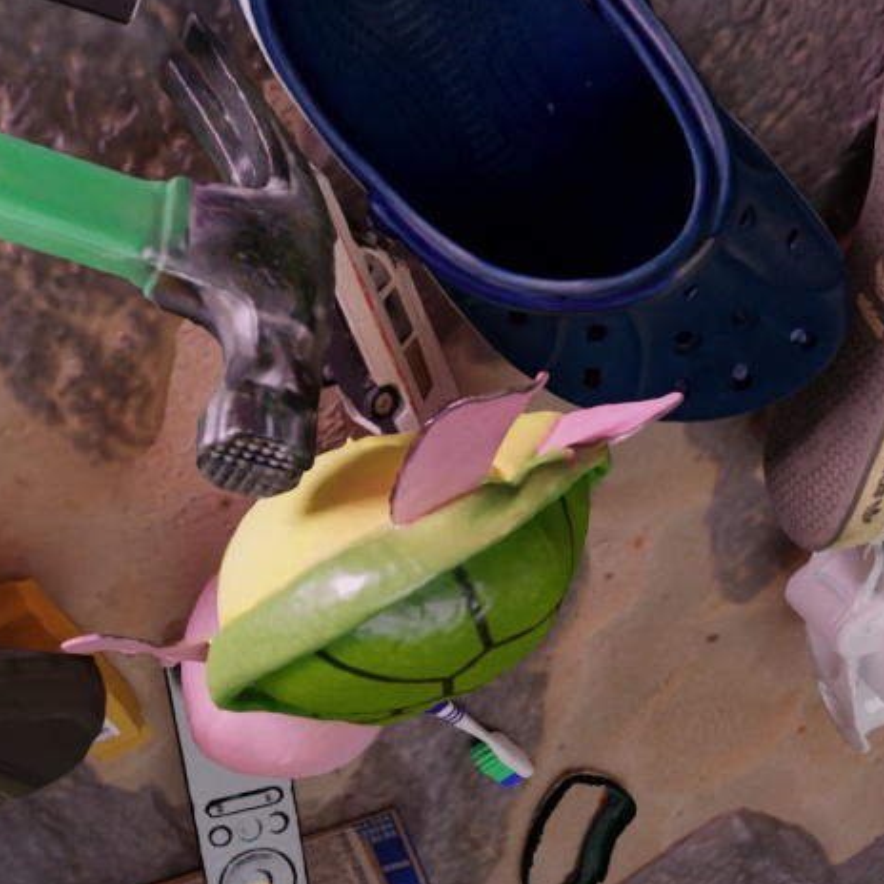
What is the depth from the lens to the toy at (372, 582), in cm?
53.6
